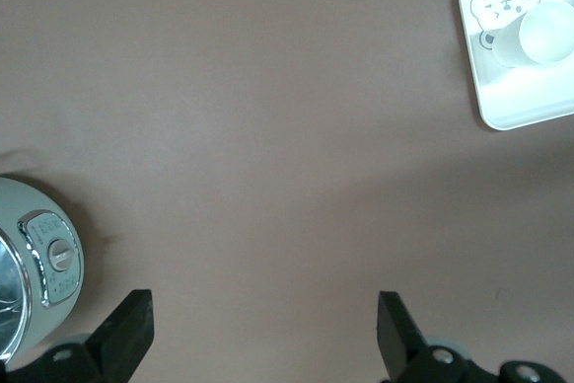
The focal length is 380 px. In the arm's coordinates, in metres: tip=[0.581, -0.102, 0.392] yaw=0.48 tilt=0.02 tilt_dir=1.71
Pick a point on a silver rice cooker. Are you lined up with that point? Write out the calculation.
Silver rice cooker: pixel (26, 249)
Going straight down, the gripper lands at: (280, 192)
Offset right in the picture ≈ -0.296 m
Offset up in the picture ≈ -0.044 m
Picture right, in the arm's axes = (cos(yaw), sin(yaw)) = (cos(0.48), sin(0.48)) = (0.887, 0.462)
Picture up, in the arm's axes = (-sin(yaw), cos(yaw)) = (-0.462, 0.887)
Move = offset right * picture right + offset up * picture up = -0.296 * (0.887, 0.462) + (-0.044) * (-0.462, 0.887) = (-0.242, -0.176) m
New position = tip + move = (0.581, -0.102) + (-0.242, -0.176) = (0.339, -0.278) m
Distance to move = sqrt((-0.242)^2 + (-0.176)^2) = 0.299 m
Lined up (within 0.02 m)? 0.299 >= 0.02, so no
